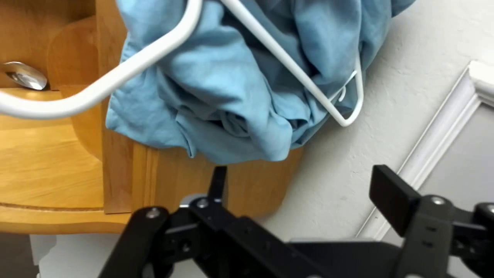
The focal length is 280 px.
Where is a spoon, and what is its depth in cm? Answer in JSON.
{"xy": [27, 75], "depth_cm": 51.0}
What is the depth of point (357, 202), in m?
0.39
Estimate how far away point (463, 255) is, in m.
0.12
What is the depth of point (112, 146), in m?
0.29
